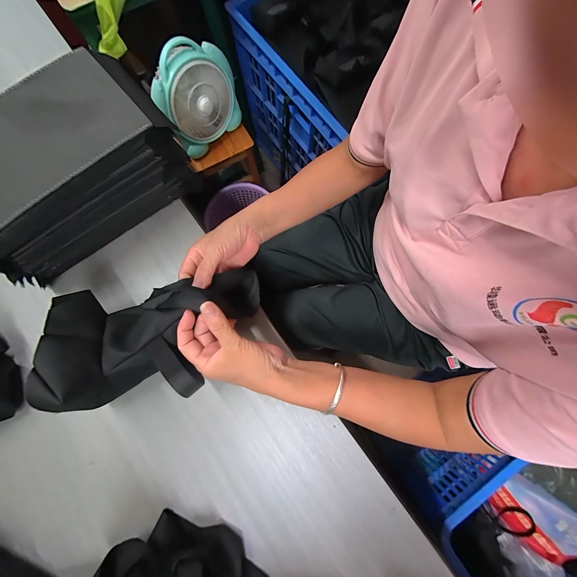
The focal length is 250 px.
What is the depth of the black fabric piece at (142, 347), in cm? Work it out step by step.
Edges: (36, 346), (254, 315)
Physical size ≈ 28.1 cm
Size in the image = √((254 - 36)² + (346 - 315)²) = 220 px
Depth = focal length · physical size / size in the image = 250 · 28.1 / 220 = 31.9 cm
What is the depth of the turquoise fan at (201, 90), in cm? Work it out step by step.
Edges: (170, 39), (229, 132)
Physical size ≈ 30.9 cm
Size in the image = √((229 - 170)² + (132 - 39)²) = 110 px
Depth = focal length · physical size / size in the image = 250 · 30.9 / 110 = 70.2 cm
